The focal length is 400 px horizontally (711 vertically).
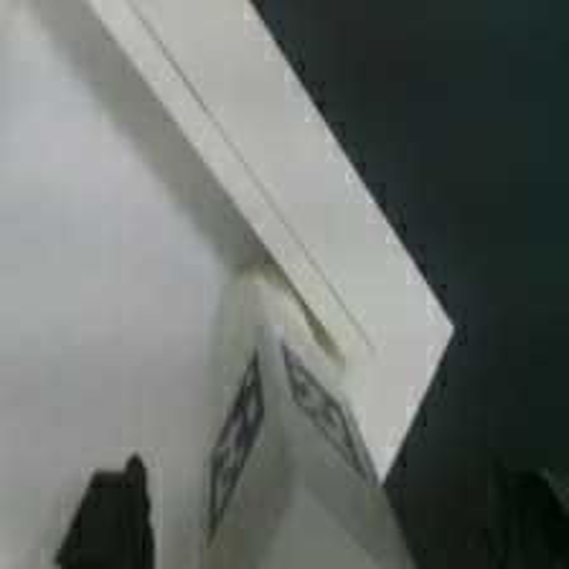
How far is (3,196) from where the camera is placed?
13.0 cm

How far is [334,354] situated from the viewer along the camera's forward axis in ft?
0.435

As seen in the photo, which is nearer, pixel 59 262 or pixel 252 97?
pixel 252 97

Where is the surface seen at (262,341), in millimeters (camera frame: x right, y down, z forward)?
(-6, 8, 98)

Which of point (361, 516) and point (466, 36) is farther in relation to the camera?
point (466, 36)

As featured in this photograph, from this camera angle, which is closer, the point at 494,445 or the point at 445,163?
the point at 445,163

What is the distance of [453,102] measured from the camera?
15.4cm

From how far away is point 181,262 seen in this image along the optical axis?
0.143 m

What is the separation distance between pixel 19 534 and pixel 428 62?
181 mm

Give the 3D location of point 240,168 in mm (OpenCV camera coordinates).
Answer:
(-14, -18, 116)

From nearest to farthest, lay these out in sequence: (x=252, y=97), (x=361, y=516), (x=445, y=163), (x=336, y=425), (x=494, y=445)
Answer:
(x=361, y=516), (x=336, y=425), (x=252, y=97), (x=445, y=163), (x=494, y=445)

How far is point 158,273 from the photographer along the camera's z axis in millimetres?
142

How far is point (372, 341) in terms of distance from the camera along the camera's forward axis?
132 millimetres

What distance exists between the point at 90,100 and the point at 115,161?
0.042 feet

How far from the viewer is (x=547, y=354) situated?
0.180m

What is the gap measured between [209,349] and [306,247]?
4.8 cm

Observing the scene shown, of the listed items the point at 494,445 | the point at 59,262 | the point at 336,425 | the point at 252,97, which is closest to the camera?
the point at 336,425

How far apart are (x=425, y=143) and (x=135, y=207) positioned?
10.8 centimetres

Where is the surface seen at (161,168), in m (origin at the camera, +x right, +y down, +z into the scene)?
(-0.044, -0.021, 0.138)

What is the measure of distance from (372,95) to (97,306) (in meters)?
0.107

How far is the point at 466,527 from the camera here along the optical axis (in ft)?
0.614

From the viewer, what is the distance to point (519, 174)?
0.538 feet

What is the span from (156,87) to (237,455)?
0.061m
